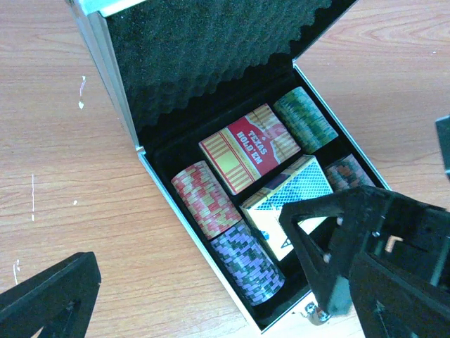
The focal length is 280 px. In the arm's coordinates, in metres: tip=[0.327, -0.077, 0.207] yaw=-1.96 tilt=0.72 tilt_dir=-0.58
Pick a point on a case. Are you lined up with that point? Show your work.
Case: at (186, 66)
Spot straight below the gripper: (192, 254)
Error right in the picture ≈ -0.015 m
Error up in the picture ≈ 0.124 m
Picture right, in the arm's axes = (cos(yaw), sin(yaw)) = (cos(-1.96), sin(-1.96)) = (-0.379, -0.925)
Picture up, in the arm's axes = (-sin(yaw), cos(yaw)) = (0.925, -0.379)
Move = error right × picture right + error up × picture up = -0.015 × (-0.379, -0.925) + 0.124 × (0.925, -0.379) = (0.120, -0.033) m
New position = tip + move = (0.327, -0.077) + (0.120, -0.033) = (0.447, -0.110) m
Distance to move = √(0.120² + (-0.033)²) = 0.124 m
Lined up (within 0.02 m)? 0.124 ≥ 0.02, so no
